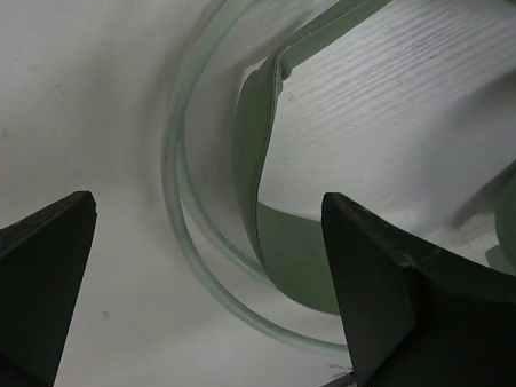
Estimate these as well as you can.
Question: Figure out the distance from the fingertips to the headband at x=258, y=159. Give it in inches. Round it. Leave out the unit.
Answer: 1

